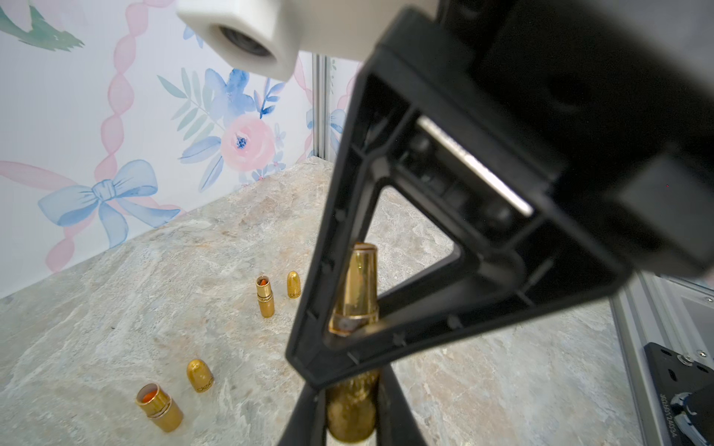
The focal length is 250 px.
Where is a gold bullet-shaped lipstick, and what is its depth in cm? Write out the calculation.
Location: (266, 302)
Endpoints: (260, 275), (269, 317)
Apparent size = sqrt((269 - 260)**2 + (317 - 275)**2) = 43 px
Actual size ~ 5.8 cm
Distance from the camera = focal length * actual size / apparent size = 250 * 5.8 / 43 = 33.7 cm
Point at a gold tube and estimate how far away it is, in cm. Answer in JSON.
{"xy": [350, 395], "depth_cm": 7.3}
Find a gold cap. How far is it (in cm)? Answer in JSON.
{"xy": [199, 374], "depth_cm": 25.3}
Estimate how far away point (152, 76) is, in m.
0.390
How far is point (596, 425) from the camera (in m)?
0.272
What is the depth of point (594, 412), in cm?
28.1
